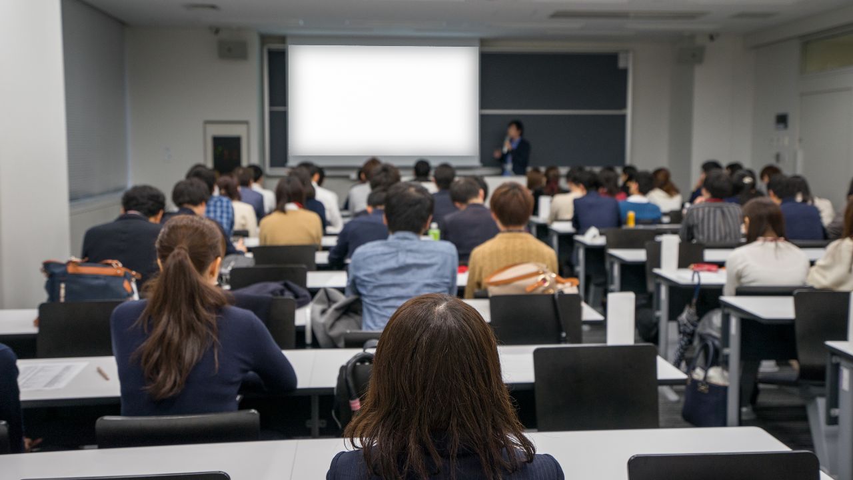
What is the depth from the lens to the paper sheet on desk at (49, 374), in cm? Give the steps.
Edges: (18, 367), (88, 363)
Physical size parallel to the image plane ≈ 23.5 cm
Size in pixels = √((88 − 18)² + (367 − 363)²) = 70 px
Focal length ≈ 790 px
Depth = focal length × physical size / size in pixels = 790 × 23.5 / 70 = 265.2 cm
